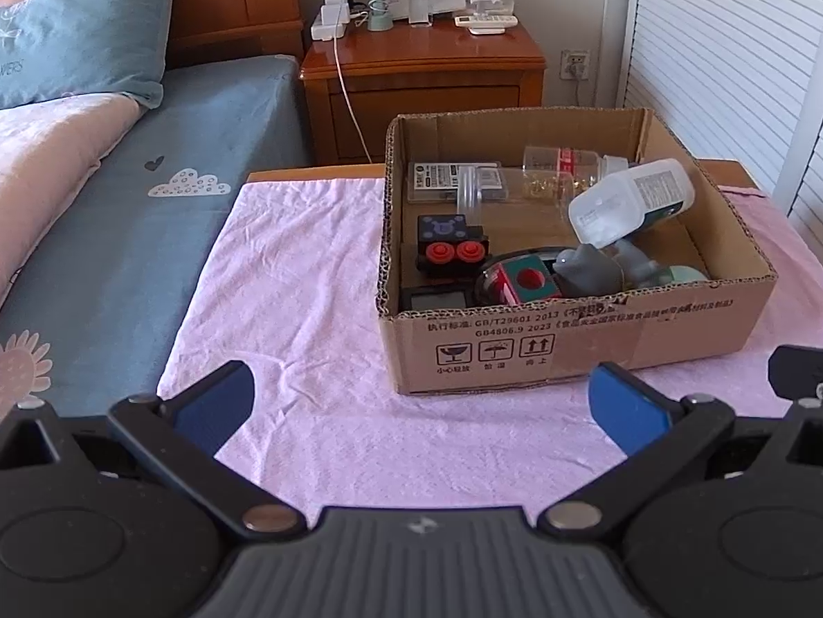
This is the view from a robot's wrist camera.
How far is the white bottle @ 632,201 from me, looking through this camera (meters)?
0.326 meters
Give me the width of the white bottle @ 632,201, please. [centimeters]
4.3 centimeters
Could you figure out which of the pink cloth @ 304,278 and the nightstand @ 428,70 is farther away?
The nightstand
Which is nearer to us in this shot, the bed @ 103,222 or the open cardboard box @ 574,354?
The open cardboard box
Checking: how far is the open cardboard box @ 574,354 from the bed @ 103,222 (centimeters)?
63.6 centimeters
